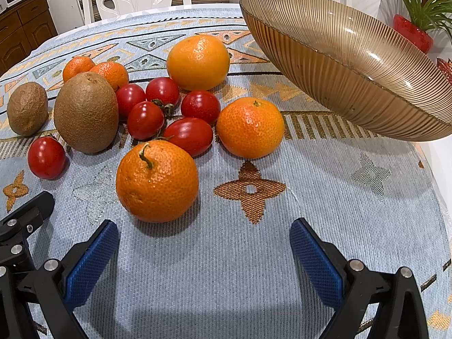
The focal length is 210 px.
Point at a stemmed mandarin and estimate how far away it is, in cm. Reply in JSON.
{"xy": [156, 180], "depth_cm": 9.6}
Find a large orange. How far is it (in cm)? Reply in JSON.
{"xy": [198, 62], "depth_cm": 15.4}
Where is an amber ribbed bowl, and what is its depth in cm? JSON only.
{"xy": [354, 80], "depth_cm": 8.4}
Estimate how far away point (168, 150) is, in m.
0.104
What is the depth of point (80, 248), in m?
0.075
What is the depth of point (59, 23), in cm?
126.1
